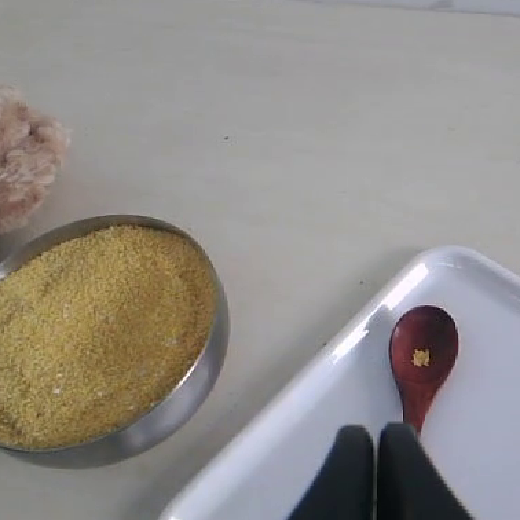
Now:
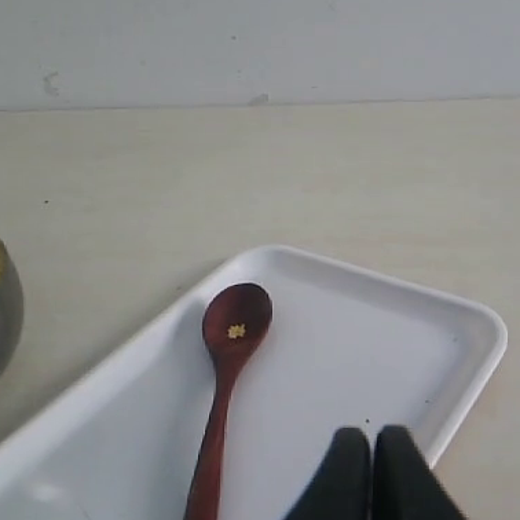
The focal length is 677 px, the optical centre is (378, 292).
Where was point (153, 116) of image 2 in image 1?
[328, 16]
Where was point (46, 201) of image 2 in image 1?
[228, 137]
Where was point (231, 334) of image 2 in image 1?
[416, 361]
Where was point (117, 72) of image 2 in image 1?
out of view
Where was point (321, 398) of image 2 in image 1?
[504, 456]
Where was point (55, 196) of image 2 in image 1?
[237, 130]
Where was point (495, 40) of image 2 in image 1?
out of view
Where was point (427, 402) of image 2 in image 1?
out of view
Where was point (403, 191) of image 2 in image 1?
out of view
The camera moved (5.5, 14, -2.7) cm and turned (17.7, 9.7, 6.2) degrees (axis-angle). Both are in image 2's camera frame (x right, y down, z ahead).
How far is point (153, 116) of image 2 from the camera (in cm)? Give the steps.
Same point in image 1: (328, 16)
Lens distortion: small
With the camera's turn undone = (328, 16) rotated by (-17.7, -9.7, -6.2) degrees = (200, 247)
Disparity in y = 247 - 116 = 131 px
Pixels from centre = 247 - 292 = -45 px
Depth = (focal length * move down - pixels from centre * move ahead) / disparity = (677 * 14 - (-45) * (-2.7)) / 131 = (9478 - 121.5) / 131 = 9356.5 / 131 = 71.4 cm
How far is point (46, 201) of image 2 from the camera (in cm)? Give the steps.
Same point in image 1: (228, 137)
Lens distortion: small
With the camera's turn undone = (228, 137) rotated by (-17.7, -9.7, -6.2) degrees = (100, 370)
Disparity in y = 370 - 201 = 169 px
Pixels from centre = 370 - 292 = 78 px
Depth = (focal length * move down - pixels from centre * move ahead) / disparity = (677 * 14 - 78 * (-2.7)) / 169 = (9478 - (-210.6)) / 169 = 9688.6 / 169 = 57.3 cm
